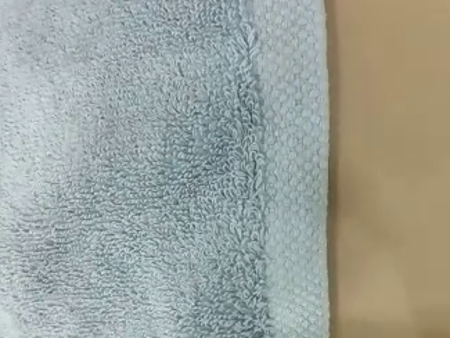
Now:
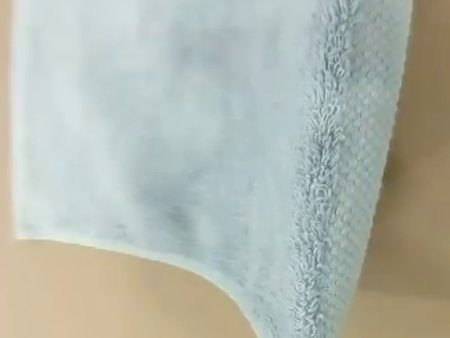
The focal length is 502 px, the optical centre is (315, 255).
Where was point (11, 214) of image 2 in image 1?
out of view
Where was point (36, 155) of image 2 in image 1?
out of view
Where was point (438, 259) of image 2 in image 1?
out of view
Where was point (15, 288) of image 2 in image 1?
out of view
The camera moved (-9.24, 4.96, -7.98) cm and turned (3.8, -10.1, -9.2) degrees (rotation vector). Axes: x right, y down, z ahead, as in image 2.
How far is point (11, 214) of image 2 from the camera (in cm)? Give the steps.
Match in image 1: out of view, so can't triangulate
Depth ≈ 32.5 cm
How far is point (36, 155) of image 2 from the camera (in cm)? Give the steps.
Match in image 1: out of view, so can't triangulate
Depth ≈ 30.2 cm
